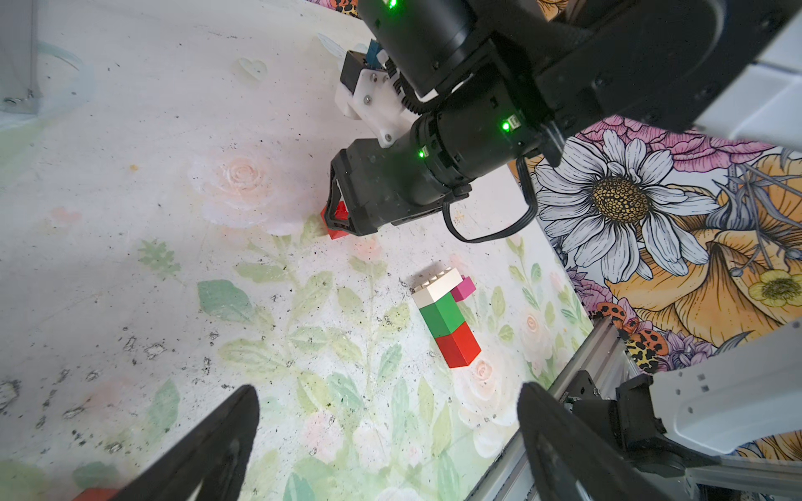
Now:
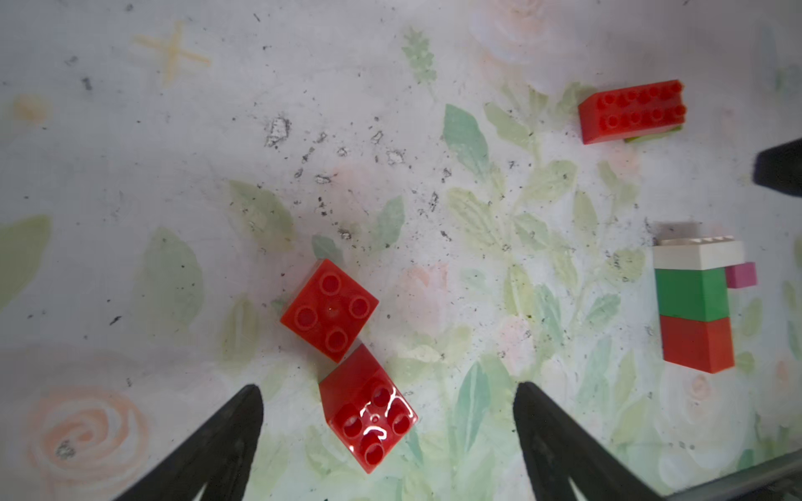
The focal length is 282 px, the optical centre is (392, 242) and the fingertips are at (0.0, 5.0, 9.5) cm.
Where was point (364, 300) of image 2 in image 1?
out of view
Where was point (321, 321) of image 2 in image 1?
out of view
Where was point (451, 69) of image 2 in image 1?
[194, 255]
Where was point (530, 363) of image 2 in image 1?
[342, 441]
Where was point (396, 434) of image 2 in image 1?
out of view
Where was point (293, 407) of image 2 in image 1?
out of view
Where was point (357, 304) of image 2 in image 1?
out of view
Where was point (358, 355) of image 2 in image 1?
out of view
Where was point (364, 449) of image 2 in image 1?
out of view
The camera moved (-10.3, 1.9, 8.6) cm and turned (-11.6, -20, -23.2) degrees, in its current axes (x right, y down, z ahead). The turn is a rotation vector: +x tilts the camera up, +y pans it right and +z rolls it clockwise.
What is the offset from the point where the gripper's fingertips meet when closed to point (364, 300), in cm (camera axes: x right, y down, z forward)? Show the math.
In image 1: out of view, so can't triangulate
Depth ≈ 12.8 cm
Right of the camera = (x - centre x) * depth / focal length = (364 - 392) * 12.8 / 282 = -1.3 cm
Down from the camera = (y - centre y) * depth / focal length = (300 - 242) * 12.8 / 282 = 2.6 cm
From the fingertips = (right, down, depth) - fingertips = (-1.3, 2.6, 12.8) - (0.0, 5.0, 9.5) = (-1.3, -2.4, 3.3) cm
Would closing now pinch that exact spot? no
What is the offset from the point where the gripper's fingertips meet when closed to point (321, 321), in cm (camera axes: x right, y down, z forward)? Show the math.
In image 1: out of view, so can't triangulate
Depth ≈ 12.5 cm
Right of the camera ≈ -3.1 cm
Down from the camera ≈ 3.3 cm
From the fingertips = (right, down, depth) - fingertips = (-3.1, 3.3, 12.5) - (0.0, 5.0, 9.5) = (-3.1, -1.7, 3.0) cm
Would closing now pinch that exact spot? no
